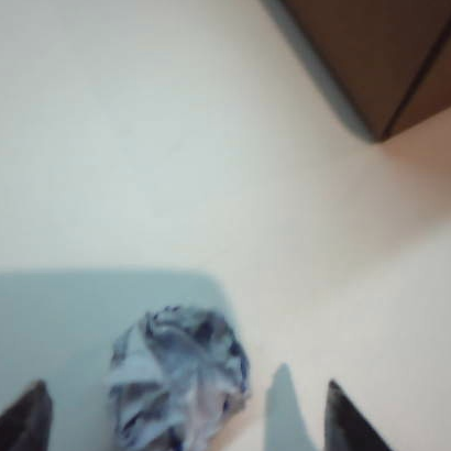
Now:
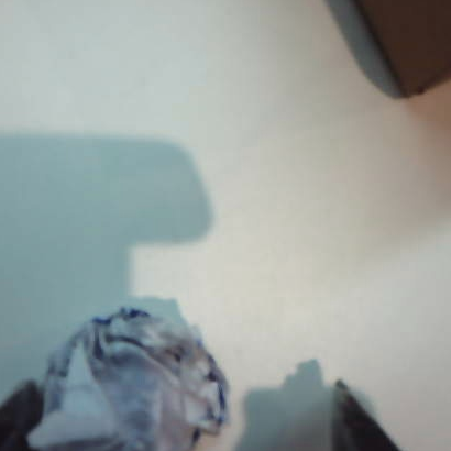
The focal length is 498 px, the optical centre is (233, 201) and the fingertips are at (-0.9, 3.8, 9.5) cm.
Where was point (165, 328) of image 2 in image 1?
[197, 310]
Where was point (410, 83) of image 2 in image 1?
[378, 129]
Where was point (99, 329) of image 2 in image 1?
[149, 317]
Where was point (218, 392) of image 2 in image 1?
[240, 363]
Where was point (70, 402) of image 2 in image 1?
[129, 361]
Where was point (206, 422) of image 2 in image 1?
[232, 389]
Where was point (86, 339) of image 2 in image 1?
[140, 324]
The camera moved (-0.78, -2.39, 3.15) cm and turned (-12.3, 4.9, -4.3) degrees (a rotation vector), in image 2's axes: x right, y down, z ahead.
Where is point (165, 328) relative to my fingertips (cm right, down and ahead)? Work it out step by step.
Match in image 1: (197, 310)
Lens distortion: small
Corrected for the turn = (197, 310) rotated by (12.3, -4.9, 4.3) degrees = (151, 197)
Disparity in y = 197 - 328 = -131 px
Pixels from centre = 197 - 201 = -4 px
Depth = (focal length * move down - pixels from centre * move ahead) / disparity = (498 * (-2.39) - (-4) * 3.15) / (-131) = (-1190.22 - (-12.6)) / (-131) = -1177.62 / (-131) = 9.0 cm
Right of the camera = (x - centre x) * depth / focal length = (165 - 233) * 9.0 / 498 = -1.2 cm
Down from the camera = (y - centre y) * depth / focal length = (328 - 201) * 9.0 / 498 = 2.3 cm
Offset = (right, down, depth) - fingertips = (-1.2, 2.3, 9.0) - (-0.9, 3.8, 9.5) = (-0.3, -1.5, -0.5) cm
Between the fingers? maybe
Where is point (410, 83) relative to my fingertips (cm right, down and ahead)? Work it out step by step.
Match in image 1: (378, 129)
Lens distortion: small
Corrected for the turn = (378, 129) rotated by (12.3, -4.9, 4.3) degrees = (348, 28)
Disparity in x = 348 - 410 = -62 px
Pixels from centre = 348 - 233 = 115 px
Depth = (focal length * move right - pixels from centre * move ahead) / disparity = (498 * (-0.78) - 115 * 3.15) / (-62) = (-388.44 - 362.25) / (-62) = -750.69 / (-62) = 12.1 cm
Right of the camera = (x - centre x) * depth / focal length = (410 - 233) * 12.1 / 498 = 4.3 cm
Down from the camera = (y - centre y) * depth / focal length = (83 - 201) * 12.1 / 498 = -2.9 cm
Offset = (right, down, depth) - fingertips = (4.3, -2.9, 12.1) - (-0.9, 3.8, 9.5) = (5.2, -6.7, 2.6) cm
Between the fingers? no
